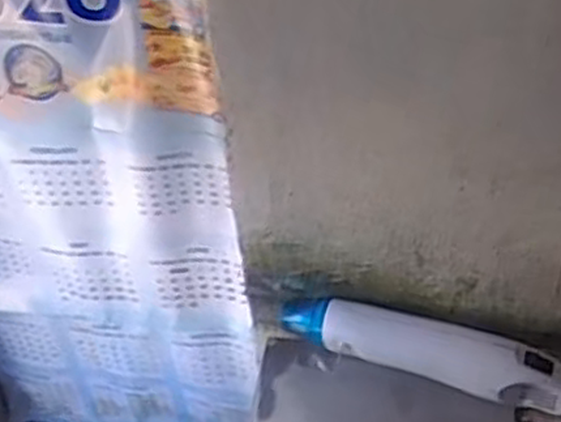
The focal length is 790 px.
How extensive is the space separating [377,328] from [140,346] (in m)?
0.298

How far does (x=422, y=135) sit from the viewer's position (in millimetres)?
558

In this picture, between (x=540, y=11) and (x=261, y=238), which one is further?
(x=261, y=238)

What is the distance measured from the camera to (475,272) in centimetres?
62.8

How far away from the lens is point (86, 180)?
68.4 centimetres

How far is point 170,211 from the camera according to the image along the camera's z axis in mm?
686

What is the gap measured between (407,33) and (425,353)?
247mm

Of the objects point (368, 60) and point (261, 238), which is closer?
point (368, 60)

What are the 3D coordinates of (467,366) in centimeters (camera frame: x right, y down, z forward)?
(13.9, 11.4, 60.3)

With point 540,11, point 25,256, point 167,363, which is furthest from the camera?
point 167,363

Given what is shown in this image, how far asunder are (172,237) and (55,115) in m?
0.147

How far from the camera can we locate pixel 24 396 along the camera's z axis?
946 millimetres

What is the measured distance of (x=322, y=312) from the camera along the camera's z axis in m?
0.643

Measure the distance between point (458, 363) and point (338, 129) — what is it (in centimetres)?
19.9

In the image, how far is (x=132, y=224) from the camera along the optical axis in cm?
70.5

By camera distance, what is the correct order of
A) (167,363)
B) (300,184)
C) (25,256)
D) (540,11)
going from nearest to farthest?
(540,11) → (300,184) → (25,256) → (167,363)

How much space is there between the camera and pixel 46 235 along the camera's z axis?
2.417 feet

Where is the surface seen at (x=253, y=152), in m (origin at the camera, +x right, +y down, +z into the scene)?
(-0.020, -0.044, 0.580)

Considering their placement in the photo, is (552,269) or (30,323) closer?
(552,269)

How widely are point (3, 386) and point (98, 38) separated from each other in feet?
1.687

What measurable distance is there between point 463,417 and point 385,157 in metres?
0.207

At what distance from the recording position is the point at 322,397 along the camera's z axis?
0.640 meters

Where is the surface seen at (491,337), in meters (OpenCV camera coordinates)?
(0.160, 0.095, 0.614)
